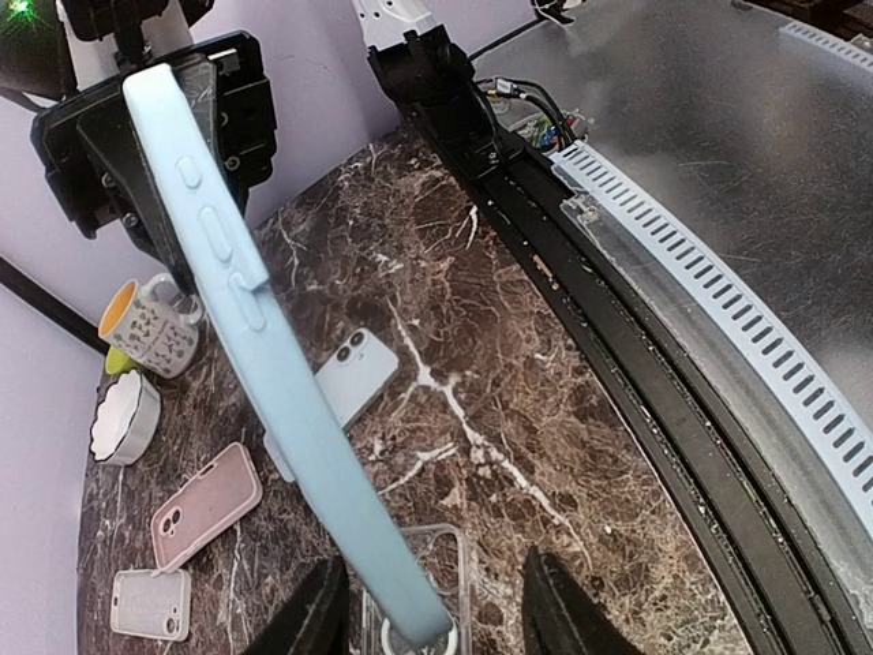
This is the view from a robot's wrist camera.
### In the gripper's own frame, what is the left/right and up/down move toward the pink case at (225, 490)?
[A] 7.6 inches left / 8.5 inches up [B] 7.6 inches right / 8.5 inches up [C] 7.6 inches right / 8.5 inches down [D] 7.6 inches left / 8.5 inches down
[D]

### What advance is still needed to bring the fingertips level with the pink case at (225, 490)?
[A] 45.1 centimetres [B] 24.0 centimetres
[B]

